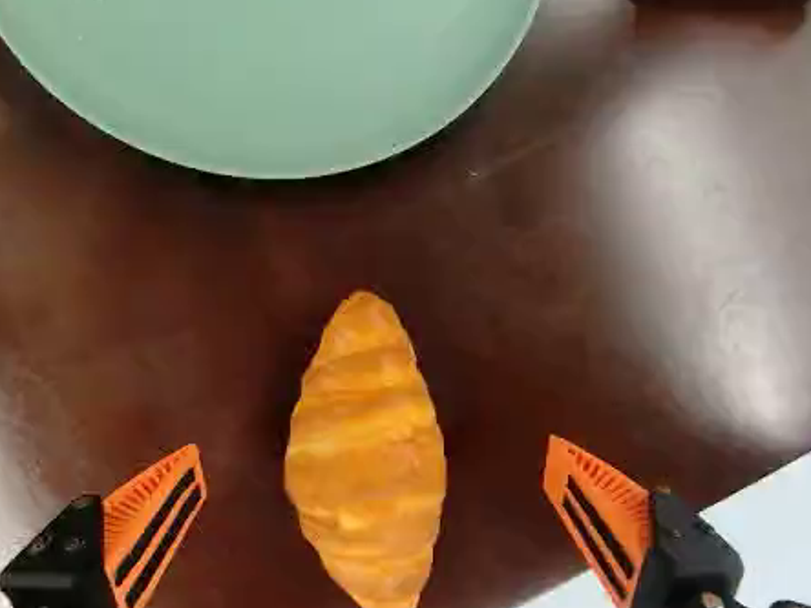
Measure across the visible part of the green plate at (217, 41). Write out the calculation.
Actual size ≈ 21.3 cm
Edges: (6, 41), (519, 41)
Size in pixels = 519 - 6 = 513 px
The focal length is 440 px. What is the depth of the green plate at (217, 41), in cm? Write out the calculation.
Distance = focal length × actual size / size in pixels = 440 × 21.3 / 513 = 18.3 cm
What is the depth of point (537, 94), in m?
0.210
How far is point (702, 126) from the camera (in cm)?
21.8
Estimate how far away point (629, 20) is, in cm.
21.3
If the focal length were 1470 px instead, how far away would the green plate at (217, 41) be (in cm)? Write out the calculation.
Distance = focal length × actual size / size in pixels = 1470 × 21.3 / 513 = 61.0 cm
